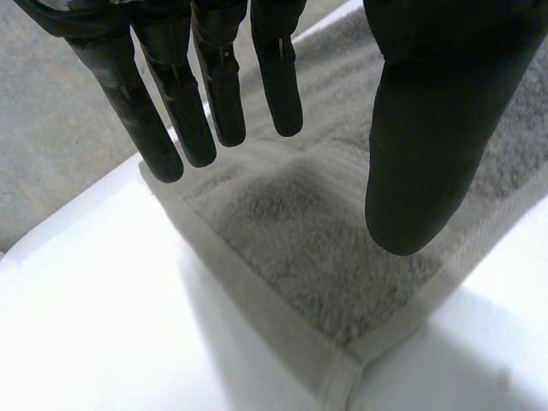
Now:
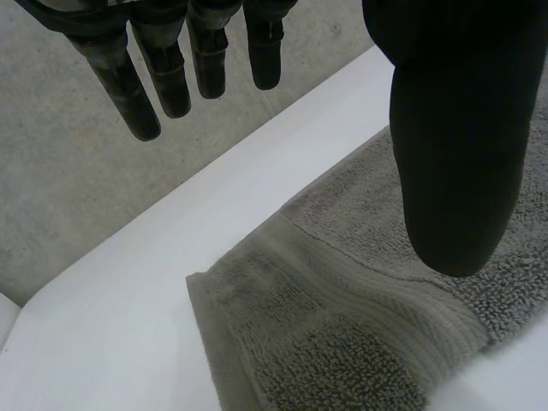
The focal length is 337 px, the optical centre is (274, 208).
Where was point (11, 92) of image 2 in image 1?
out of view
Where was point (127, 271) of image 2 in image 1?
[112, 207]
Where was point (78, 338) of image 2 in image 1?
[60, 270]
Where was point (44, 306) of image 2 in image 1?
[27, 249]
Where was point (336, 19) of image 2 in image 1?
out of view
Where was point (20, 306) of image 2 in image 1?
[4, 252]
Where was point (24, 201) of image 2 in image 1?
[0, 141]
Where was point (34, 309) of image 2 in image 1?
[17, 252]
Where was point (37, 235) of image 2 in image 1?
[17, 178]
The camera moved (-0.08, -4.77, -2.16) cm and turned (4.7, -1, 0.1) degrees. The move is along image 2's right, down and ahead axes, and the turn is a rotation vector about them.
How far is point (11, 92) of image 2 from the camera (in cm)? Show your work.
Same point in image 1: out of view, so can't triangulate
Estimated depth: about 49.1 cm
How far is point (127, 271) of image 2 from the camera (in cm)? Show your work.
Same point in image 1: (112, 207)
Lens distortion: small
Without the rotation = (112, 207) rotated by (-4.7, 1, -0.1) degrees = (119, 235)
Disparity in y = 235 - 271 = -36 px
Pixels from centre = 235 - 208 = 27 px
Depth = (focal length * move down - pixels from centre * move ahead) / disparity = (337 * (-4.77) - 27 * (-2.16)) / (-36) = (-1607.49 - (-58.32)) / (-36) = -1549.17 / (-36) = 43.0 cm
